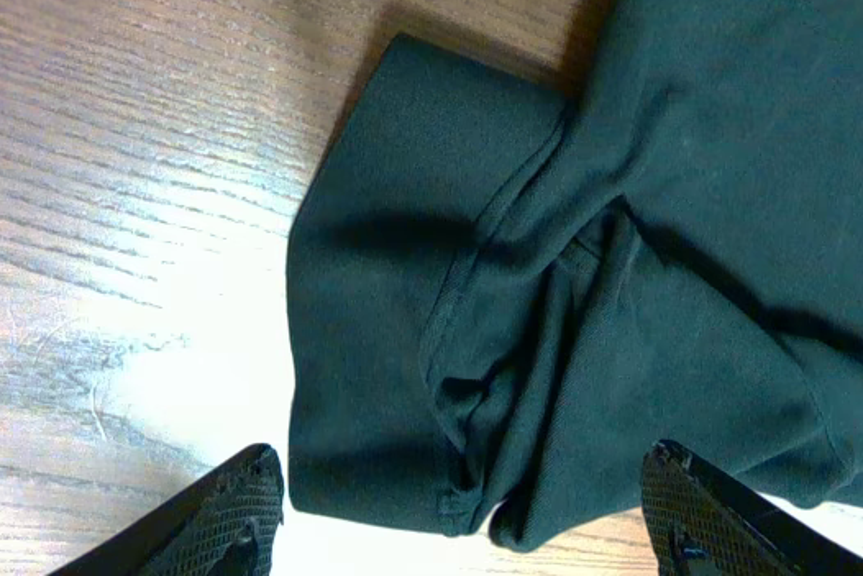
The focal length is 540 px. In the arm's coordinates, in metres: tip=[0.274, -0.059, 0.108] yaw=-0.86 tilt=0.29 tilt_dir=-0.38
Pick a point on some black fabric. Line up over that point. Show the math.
Black fabric: pixel (668, 261)
Spot straight below the gripper: (383, 278)
Error right in the image: about 0.121 m
Error up in the image: about -0.002 m
Image right, in the arm's axes = (cos(yaw), sin(yaw)) = (cos(-0.86), sin(-0.86)) = (0.652, -0.758)
Image up, in the arm's axes = (-sin(yaw), cos(yaw)) = (0.758, 0.652)
Move = error right * image right + error up * image up = 0.121 * (0.652, -0.758) + (-0.002) * (0.758, 0.652) = (0.077, -0.093) m
Target = tip + move = (0.274, -0.059) + (0.077, -0.093) = (0.351, -0.152) m
Length of the move = sqrt(0.077^2 + (-0.093)^2) = 0.121 m
Lined up before moving (within 0.02 m)? 0.121 >= 0.02, so no
